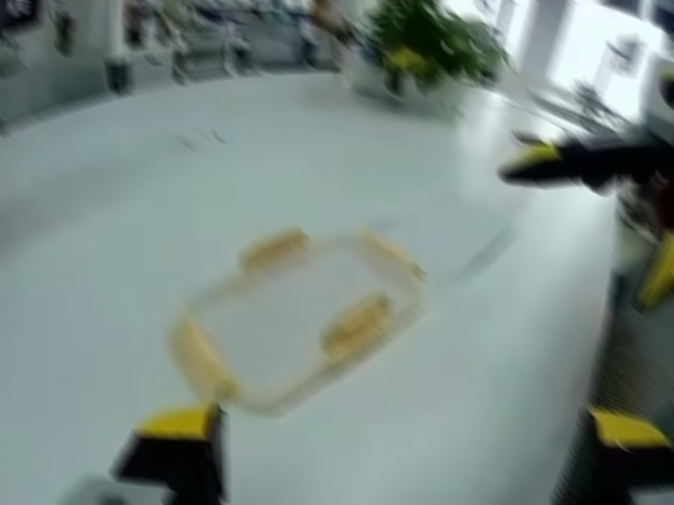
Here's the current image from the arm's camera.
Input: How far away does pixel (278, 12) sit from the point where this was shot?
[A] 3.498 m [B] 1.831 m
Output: A
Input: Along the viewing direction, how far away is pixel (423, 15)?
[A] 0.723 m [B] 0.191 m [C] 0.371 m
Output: A
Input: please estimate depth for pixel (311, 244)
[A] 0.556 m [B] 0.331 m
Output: B
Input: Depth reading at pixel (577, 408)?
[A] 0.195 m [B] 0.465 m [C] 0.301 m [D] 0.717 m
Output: A
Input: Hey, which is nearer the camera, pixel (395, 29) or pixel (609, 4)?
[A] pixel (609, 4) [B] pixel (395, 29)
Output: B
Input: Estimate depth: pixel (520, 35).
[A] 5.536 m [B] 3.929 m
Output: B
